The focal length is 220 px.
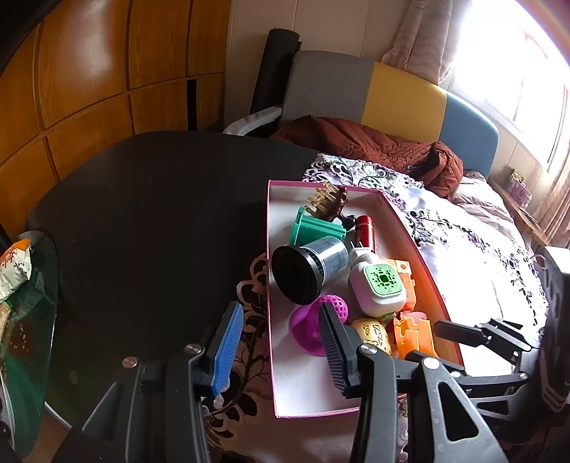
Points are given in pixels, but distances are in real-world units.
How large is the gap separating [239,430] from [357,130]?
92.2cm

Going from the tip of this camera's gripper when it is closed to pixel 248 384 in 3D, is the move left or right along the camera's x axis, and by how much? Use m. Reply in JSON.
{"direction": "left", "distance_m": 0.026}

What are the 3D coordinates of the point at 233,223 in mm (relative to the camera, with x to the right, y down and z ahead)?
(-63, -34, 287)

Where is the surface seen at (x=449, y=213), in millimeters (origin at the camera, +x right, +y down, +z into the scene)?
(393, -82, 395)

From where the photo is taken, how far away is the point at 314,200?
0.896ft

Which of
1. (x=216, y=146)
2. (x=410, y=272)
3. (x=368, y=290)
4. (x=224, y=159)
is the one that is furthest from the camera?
(x=216, y=146)

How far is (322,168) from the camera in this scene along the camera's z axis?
1.399ft

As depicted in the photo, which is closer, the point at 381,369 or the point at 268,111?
the point at 381,369

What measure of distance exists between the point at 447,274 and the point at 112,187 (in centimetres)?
62.5

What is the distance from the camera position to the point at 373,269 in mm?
196

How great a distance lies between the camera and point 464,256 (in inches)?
11.70

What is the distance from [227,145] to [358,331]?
48.2 cm

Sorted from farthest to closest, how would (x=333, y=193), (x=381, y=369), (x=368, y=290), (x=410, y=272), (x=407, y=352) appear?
(x=333, y=193), (x=410, y=272), (x=368, y=290), (x=407, y=352), (x=381, y=369)

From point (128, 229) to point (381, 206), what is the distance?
0.39 m

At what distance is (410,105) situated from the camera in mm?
692

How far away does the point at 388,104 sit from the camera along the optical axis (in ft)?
2.39

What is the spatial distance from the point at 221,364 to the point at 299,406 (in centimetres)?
11.4

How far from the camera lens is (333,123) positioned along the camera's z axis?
2.423 ft

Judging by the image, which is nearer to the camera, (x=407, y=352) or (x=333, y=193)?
(x=407, y=352)

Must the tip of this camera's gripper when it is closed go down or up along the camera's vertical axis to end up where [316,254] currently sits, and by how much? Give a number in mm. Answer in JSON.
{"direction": "up", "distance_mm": 30}

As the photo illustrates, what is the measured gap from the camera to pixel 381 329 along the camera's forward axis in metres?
0.17

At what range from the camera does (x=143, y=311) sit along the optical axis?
187mm

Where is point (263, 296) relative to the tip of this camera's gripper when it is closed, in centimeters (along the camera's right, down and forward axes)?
(-1.6, 1.3, 8.5)

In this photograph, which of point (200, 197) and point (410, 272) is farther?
point (200, 197)

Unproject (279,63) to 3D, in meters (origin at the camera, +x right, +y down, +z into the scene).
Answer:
(-0.002, -0.935, 0.812)

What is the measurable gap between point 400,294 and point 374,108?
0.94 metres

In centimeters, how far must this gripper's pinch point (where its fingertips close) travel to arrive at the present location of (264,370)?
7.7
